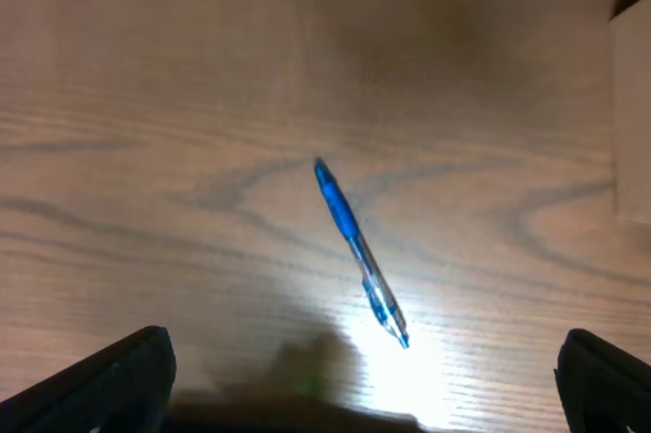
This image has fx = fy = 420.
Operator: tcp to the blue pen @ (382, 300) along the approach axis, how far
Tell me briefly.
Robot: Around 0.16 m forward.
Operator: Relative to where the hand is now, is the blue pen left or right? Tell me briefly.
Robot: I'm going with right.
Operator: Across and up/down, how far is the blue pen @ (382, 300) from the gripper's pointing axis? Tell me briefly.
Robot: It's 0.01 m right and 0.12 m down.
